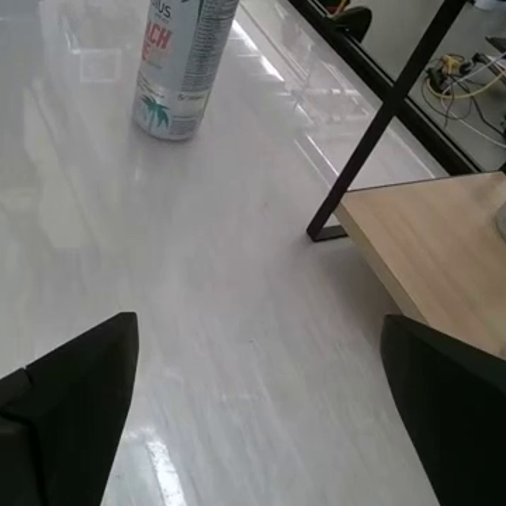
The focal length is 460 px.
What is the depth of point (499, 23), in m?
3.36
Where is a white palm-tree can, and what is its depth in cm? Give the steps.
Position in the image: (189, 23)
Opposite edges: (141, 57), (215, 72)
Span in the image = sqrt((215 - 141)**2 + (72 - 57)**2) = 76 px
Physical span ~ 5.5 cm
Distance = focal length * physical span / span in the image = 460 * 5.5 / 76 = 33.3 cm
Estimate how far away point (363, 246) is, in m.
0.30
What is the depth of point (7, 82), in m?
0.37
